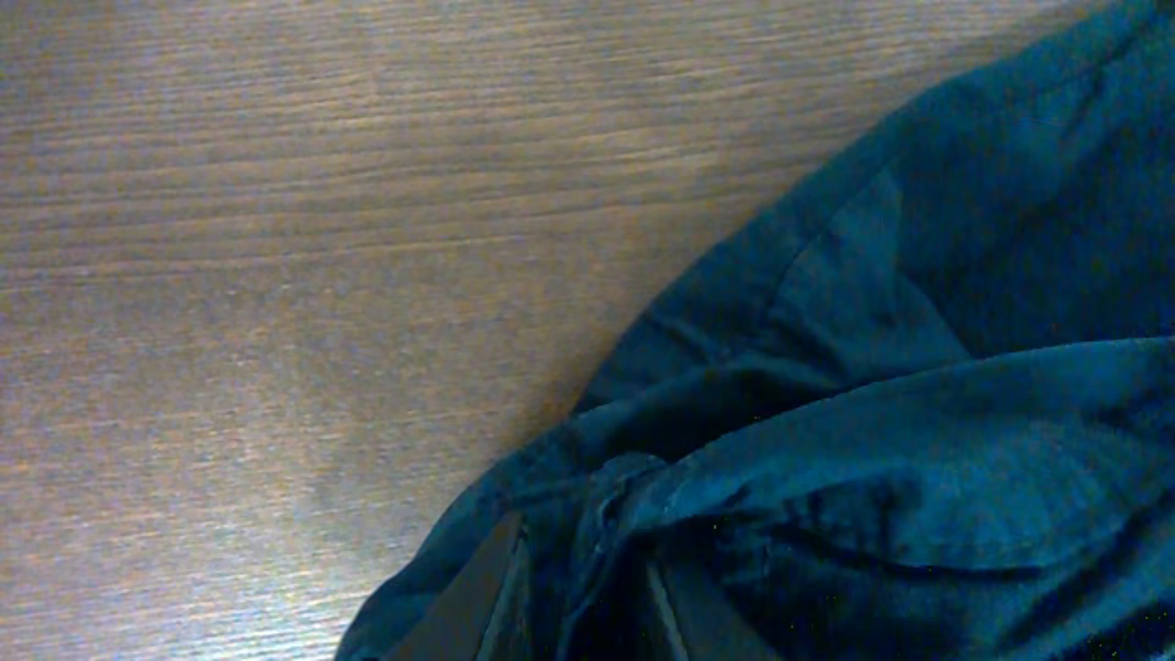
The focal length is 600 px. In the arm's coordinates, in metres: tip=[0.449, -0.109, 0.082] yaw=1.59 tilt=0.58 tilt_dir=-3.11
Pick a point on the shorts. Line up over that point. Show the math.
Shorts: pixel (882, 423)
Spot straight below the gripper: (586, 476)
Error right in the image ≈ 0.084 m
Error up in the image ≈ 0.018 m
Image right, in the arm's axes = (cos(yaw), sin(yaw)) = (cos(1.59), sin(1.59)) = (-0.019, 1.000)
Image up, in the arm's axes = (-sin(yaw), cos(yaw)) = (-1.000, -0.019)
Move = error right × image right + error up × image up = 0.084 × (-0.019, 1.000) + 0.018 × (-1.000, -0.019) = (-0.020, 0.084) m
Target = tip + move = (0.449, -0.109) + (-0.020, 0.084) = (0.429, -0.025) m
Length of the move = √((-0.020)² + 0.084²) = 0.086 m
Already lined up (within 0.02 m)? 0.086 ≥ 0.02, so no
